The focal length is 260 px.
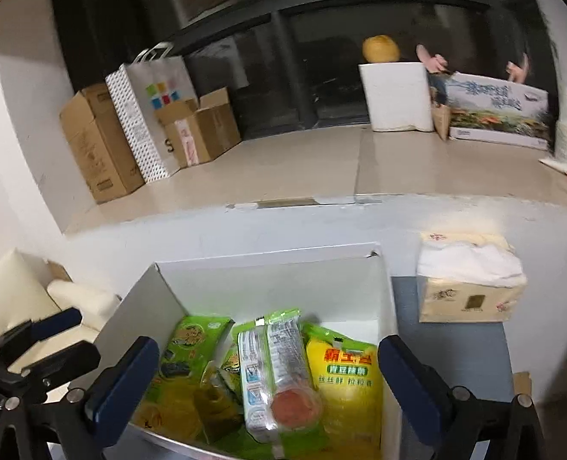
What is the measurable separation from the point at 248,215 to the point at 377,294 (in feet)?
0.710

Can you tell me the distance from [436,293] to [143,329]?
1.153 feet

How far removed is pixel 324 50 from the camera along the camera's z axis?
0.674m

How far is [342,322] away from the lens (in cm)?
30.3

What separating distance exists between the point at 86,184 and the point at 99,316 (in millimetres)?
482

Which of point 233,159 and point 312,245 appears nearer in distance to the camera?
point 312,245

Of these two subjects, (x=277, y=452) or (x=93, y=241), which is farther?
(x=93, y=241)

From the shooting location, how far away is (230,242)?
0.434 m

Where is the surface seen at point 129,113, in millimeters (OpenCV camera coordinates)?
(-445, -363, 632)

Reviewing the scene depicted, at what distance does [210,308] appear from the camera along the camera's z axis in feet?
1.115

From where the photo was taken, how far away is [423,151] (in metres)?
0.432

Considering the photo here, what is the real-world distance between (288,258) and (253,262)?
0.129 ft

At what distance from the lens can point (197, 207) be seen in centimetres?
42.6

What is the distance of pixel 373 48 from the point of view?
514 mm

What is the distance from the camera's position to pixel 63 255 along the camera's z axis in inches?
29.88

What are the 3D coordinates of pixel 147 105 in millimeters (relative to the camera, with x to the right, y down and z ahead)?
(-394, -389, 652)

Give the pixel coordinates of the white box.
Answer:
(387, 305)

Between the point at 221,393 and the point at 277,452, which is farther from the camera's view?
the point at 221,393
